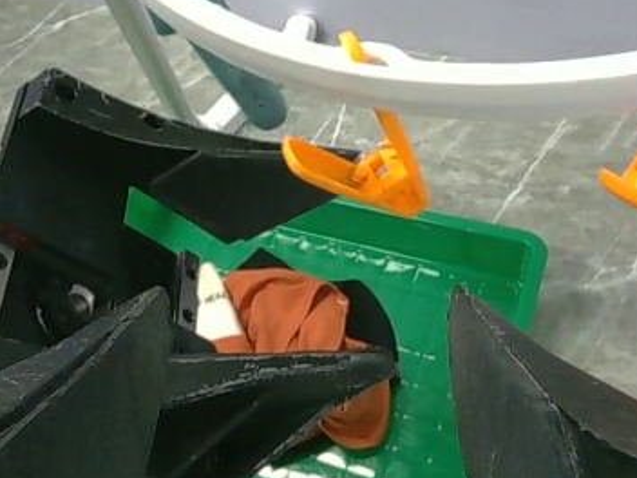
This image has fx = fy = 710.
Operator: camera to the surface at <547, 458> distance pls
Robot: Approximately 79 millimetres.
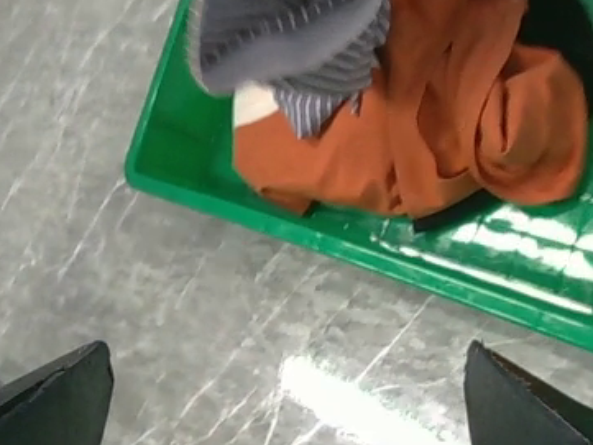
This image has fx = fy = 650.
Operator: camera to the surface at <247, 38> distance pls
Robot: Approximately 292 millimetres.
